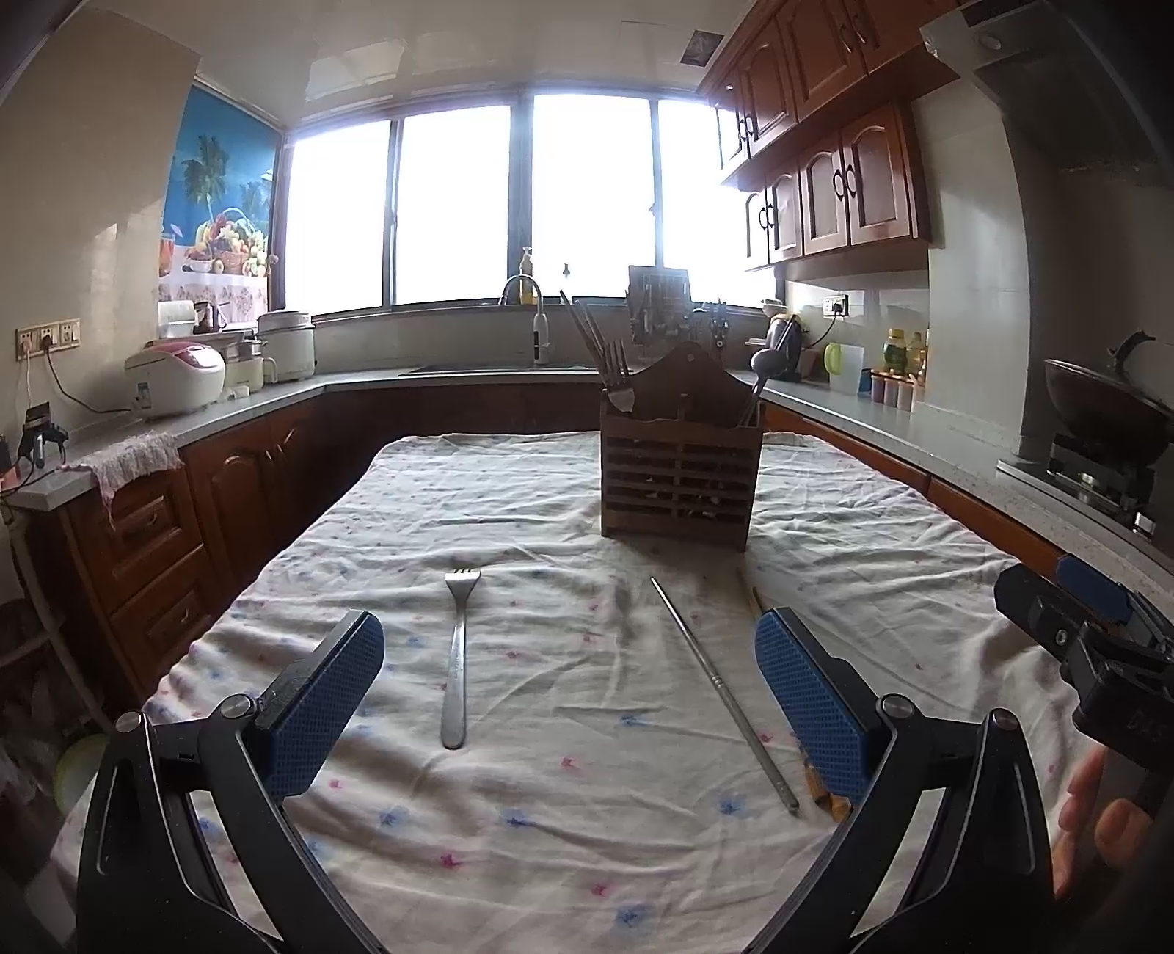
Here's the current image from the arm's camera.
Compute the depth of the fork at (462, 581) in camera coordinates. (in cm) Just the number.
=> 33
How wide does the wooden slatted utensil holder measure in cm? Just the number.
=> 14
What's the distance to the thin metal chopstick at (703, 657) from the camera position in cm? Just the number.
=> 26
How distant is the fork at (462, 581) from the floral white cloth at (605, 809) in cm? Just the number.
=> 20
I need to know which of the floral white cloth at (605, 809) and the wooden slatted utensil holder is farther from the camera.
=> wooden slatted utensil holder
